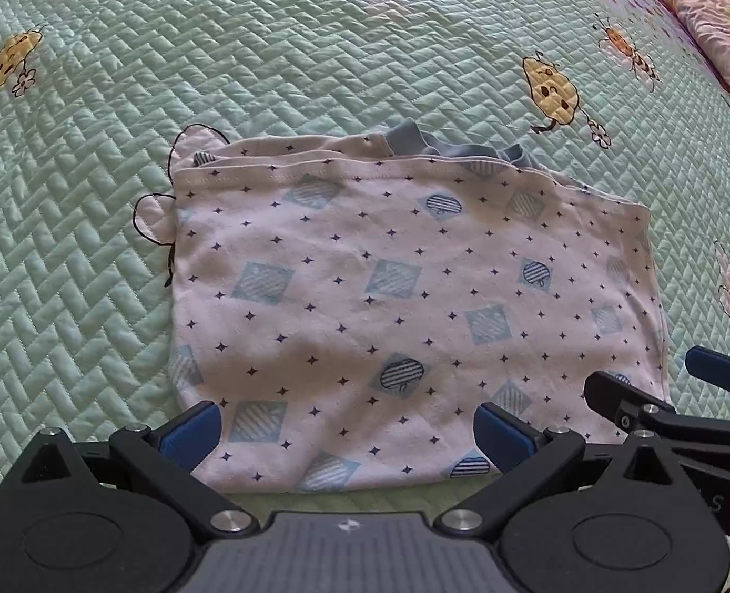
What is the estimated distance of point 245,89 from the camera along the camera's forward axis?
26.3 cm

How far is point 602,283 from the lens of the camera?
0.880 ft

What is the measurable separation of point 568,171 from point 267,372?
0.292m

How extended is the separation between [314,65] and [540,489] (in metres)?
0.320

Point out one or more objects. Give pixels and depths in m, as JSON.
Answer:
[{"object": "green quilt", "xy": [80, 213], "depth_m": 0.214}, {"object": "patterned garment", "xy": [411, 308], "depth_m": 0.228}]

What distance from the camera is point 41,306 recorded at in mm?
193

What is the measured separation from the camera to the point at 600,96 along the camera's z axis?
1.156 ft

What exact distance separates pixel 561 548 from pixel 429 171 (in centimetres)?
24.6

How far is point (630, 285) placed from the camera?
27.5 cm

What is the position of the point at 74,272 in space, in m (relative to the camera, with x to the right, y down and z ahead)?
(-0.187, -0.018, 0.204)

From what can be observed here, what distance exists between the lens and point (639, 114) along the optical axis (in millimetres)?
367

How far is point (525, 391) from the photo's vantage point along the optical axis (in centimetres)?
23.1

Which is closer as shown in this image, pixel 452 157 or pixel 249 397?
pixel 249 397

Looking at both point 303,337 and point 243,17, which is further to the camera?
point 243,17

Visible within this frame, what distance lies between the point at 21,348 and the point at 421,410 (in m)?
0.262

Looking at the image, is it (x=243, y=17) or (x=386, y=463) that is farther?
(x=243, y=17)

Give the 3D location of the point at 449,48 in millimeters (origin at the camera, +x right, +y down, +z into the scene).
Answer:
(84, -238, 318)

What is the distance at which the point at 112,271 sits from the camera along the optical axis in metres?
0.208
